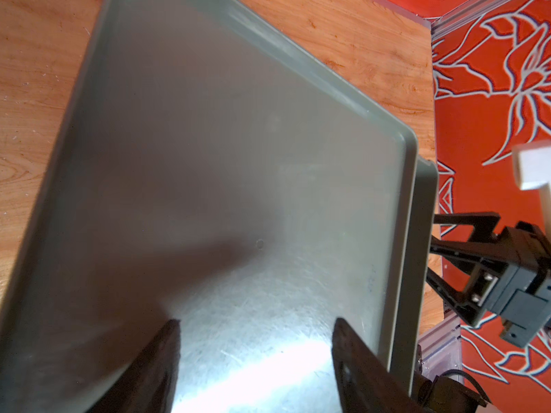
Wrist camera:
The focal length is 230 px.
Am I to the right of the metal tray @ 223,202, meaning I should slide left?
Yes.

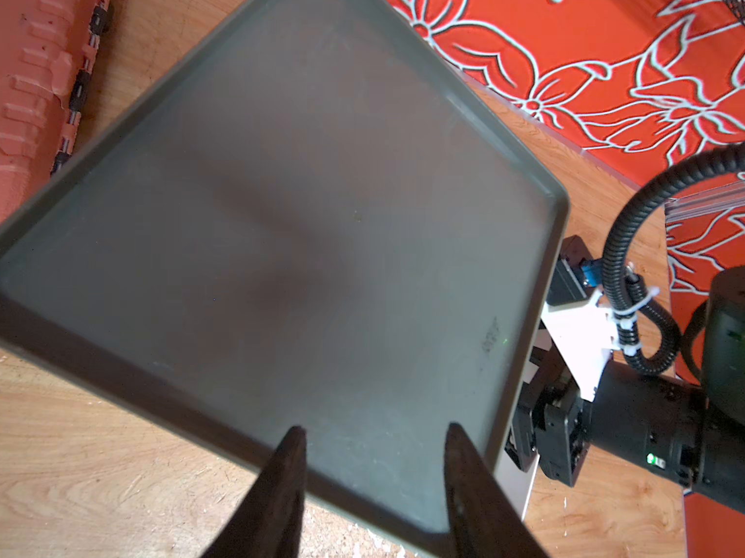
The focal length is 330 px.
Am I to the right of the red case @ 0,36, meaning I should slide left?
Yes.

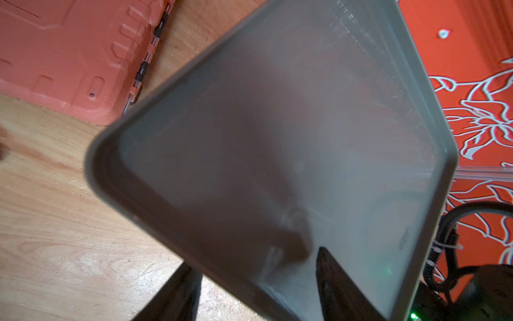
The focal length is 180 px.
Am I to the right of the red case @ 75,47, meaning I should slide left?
Yes.

